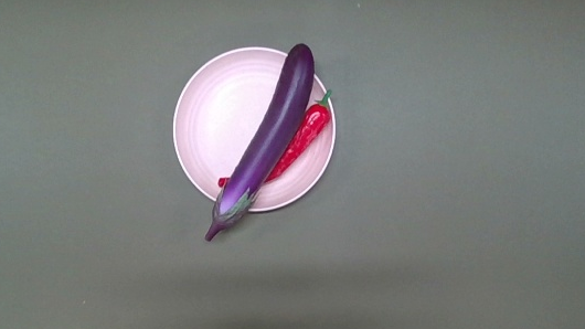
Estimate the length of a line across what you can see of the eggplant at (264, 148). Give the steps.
True span ≈ 22.7 cm
Edge pixels: (225, 229), (312, 53)
Span in pixels = √((312 - 225)² + (229 - 53)²) = 196 px
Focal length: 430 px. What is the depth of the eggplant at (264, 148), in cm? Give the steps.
Depth = focal length · true span / span in pixels = 430 · 22.7 / 196 = 49.8 cm
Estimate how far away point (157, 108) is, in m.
0.540
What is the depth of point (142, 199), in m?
0.552
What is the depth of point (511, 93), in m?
0.512
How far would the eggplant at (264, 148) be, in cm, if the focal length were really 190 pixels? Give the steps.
Depth = focal length · true span / span in pixels = 190 · 22.7 / 196 = 22.0 cm
